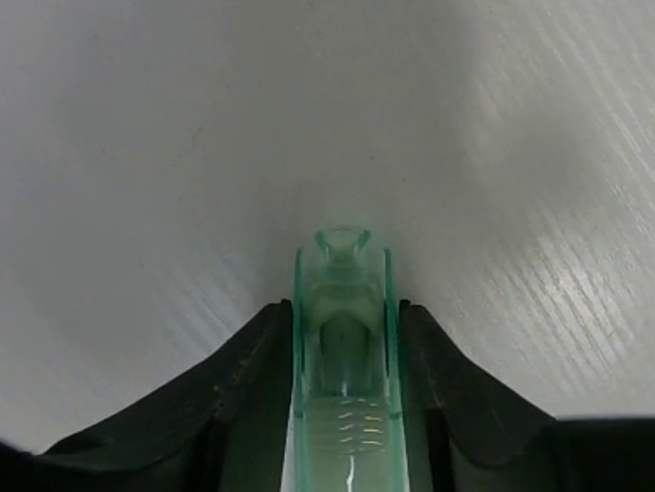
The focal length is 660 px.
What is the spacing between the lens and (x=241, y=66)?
13.2 centimetres

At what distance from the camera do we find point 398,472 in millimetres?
156

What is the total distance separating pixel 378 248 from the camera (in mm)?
143

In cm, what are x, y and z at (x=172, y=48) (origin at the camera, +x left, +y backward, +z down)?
(3.0, -13.1, -3.9)

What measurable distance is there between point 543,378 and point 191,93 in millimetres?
101

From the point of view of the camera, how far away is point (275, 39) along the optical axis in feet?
0.425

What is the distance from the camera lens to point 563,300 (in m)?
0.145

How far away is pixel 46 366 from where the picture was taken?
15.9cm

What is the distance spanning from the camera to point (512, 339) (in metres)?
0.149

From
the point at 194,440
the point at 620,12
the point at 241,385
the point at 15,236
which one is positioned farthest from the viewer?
the point at 15,236

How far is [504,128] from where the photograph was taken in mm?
133

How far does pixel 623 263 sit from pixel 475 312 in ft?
0.113

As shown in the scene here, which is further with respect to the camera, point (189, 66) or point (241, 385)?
point (189, 66)

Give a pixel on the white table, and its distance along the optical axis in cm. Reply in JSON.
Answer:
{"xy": [83, 34], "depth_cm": 13.2}

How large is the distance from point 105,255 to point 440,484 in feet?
0.314

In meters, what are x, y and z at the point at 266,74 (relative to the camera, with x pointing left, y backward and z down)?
(0.012, -0.132, -0.034)

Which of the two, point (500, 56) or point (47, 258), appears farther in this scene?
point (47, 258)

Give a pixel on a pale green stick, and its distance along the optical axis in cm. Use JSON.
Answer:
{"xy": [347, 406], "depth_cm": 14.7}
